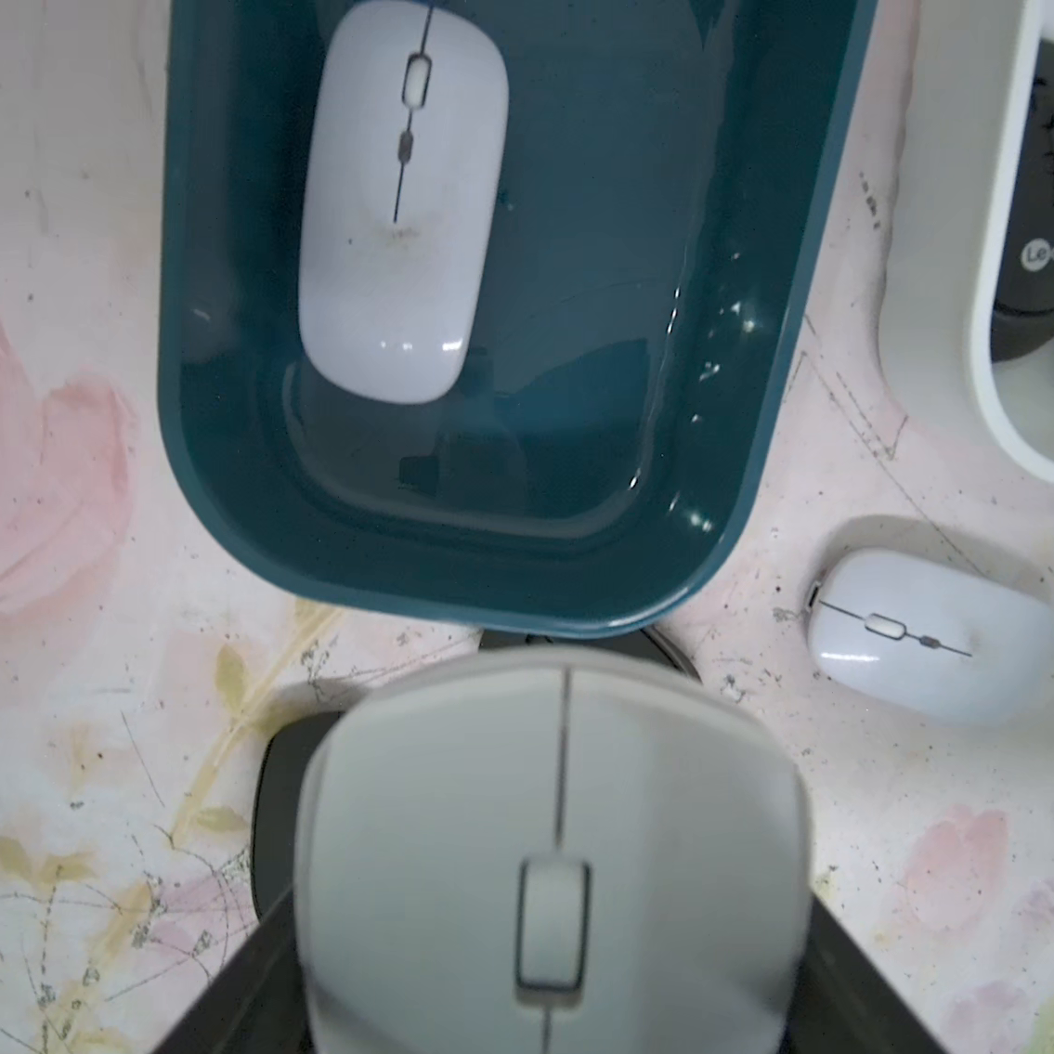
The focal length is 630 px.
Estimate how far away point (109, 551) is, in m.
0.230
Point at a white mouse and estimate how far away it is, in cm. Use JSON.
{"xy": [414, 90], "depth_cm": 18.4}
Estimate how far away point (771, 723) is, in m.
0.275
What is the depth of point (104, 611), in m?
0.234
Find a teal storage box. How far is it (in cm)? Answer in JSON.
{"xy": [544, 504], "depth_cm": 23.7}
